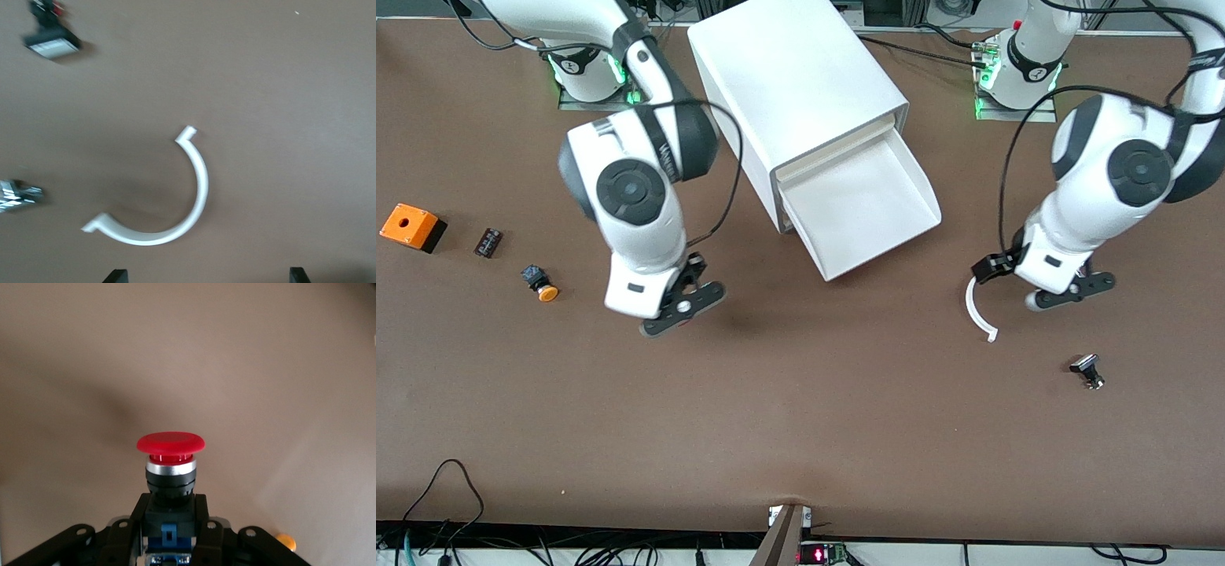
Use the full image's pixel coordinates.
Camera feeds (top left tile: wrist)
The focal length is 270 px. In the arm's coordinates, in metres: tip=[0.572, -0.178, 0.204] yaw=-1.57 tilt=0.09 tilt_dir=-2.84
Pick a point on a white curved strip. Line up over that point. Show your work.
White curved strip: at (192, 219)
Where the gripper would land: (215, 189)
Gap right in the image ≈ -0.031 m
Gap up in the image ≈ -0.036 m
Image right, in the arm's axes = (cos(yaw), sin(yaw)) = (cos(-1.57), sin(-1.57)) = (0.001, -1.000)
Image up, in the arm's axes = (-sin(yaw), cos(yaw)) = (1.000, 0.001)
Move = gap right * image right + gap up * image up = -0.031 * (0.001, -1.000) + (-0.036) * (1.000, 0.001) = (-0.036, 0.031) m
New position = tip + move = (0.572, -0.178) + (-0.036, 0.031) = (0.536, -0.147) m
Distance to move = sqrt((-0.036)^2 + 0.031^2) = 0.048 m
Lined up to begin with (within 0.02 m)? 0.048 >= 0.02, so no
